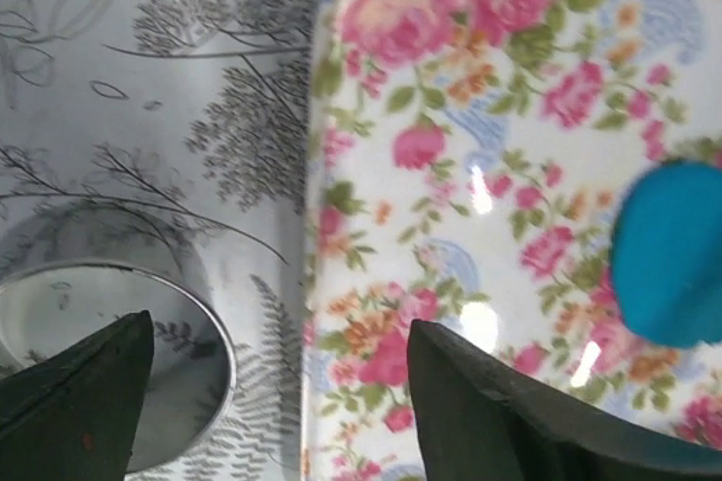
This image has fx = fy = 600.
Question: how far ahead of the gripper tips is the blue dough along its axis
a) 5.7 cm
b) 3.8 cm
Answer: a) 5.7 cm

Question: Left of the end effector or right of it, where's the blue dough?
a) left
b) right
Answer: b) right

